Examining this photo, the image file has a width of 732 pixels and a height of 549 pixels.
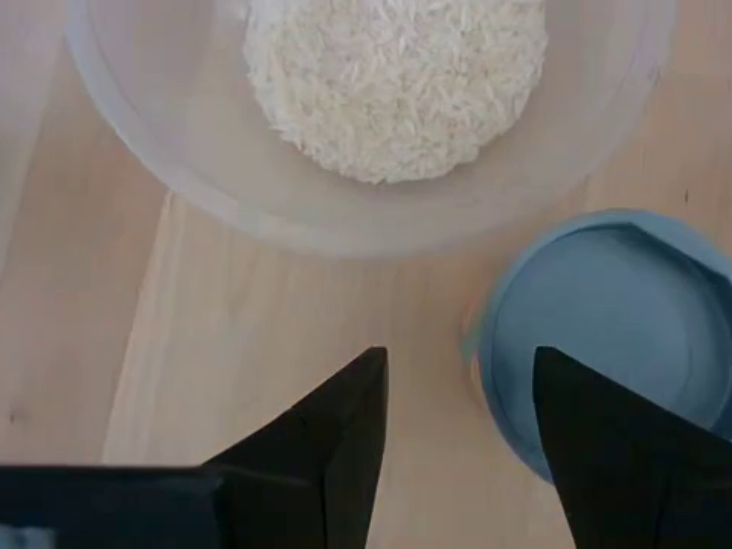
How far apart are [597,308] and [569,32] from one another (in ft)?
0.289

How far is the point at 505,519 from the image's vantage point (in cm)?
15.5

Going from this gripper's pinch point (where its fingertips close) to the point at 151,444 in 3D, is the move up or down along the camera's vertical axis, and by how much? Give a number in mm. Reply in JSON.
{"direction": "down", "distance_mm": 36}

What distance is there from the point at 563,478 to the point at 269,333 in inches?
4.26

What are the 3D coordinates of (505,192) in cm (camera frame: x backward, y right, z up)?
(-13.1, 3.8, 2.2)

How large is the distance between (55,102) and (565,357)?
7.41 inches

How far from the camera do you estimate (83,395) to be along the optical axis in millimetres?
172

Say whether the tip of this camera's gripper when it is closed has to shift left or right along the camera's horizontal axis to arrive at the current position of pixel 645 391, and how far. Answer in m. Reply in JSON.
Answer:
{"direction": "right", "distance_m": 0.046}

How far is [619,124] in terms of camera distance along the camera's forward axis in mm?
120

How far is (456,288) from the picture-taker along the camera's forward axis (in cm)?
16.3

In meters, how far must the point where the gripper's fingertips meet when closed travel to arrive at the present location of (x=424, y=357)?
0.055

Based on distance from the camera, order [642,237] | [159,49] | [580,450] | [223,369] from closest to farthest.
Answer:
[580,450], [642,237], [159,49], [223,369]

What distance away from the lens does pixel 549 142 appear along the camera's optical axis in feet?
0.437

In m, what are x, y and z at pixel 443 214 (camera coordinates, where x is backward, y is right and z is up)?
(-0.137, 0.022, 0.017)

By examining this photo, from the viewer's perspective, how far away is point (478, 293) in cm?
16.3

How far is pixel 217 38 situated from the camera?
16.1 centimetres

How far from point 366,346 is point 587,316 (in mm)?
75

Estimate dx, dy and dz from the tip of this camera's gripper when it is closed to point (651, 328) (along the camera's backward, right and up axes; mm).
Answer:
(-4, 48, 7)

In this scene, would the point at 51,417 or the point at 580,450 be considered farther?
the point at 51,417

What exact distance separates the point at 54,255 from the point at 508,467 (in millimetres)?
168

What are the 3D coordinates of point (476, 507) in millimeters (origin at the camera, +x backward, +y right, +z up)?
(-156, 36, -75)

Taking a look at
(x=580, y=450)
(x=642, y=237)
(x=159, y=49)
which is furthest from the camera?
(x=159, y=49)

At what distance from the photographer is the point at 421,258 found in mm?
166

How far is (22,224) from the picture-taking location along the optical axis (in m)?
0.180

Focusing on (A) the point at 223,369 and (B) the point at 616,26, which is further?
(A) the point at 223,369
